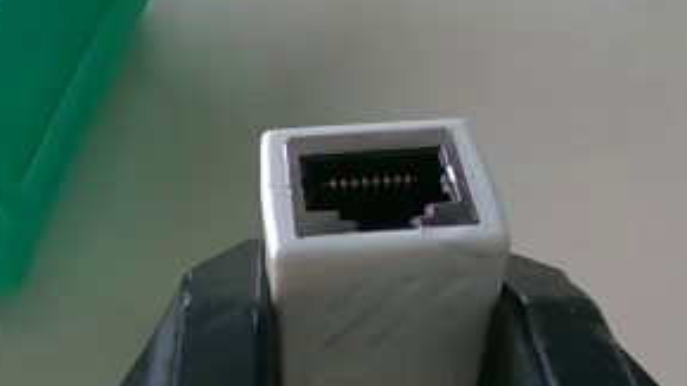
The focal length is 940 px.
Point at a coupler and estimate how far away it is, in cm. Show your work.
Pixel: (384, 292)
Endpoints: (272, 308), (499, 295)
Size in the image = √((499 - 272)² + (308 - 295)²) = 227 px
Physical size ≈ 2.0 cm
Depth = focal length × physical size / size in the image = 940 × 2.0 / 227 = 8.3 cm
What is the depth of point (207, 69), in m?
0.215
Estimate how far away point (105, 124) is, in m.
0.209
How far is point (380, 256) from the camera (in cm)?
7.8
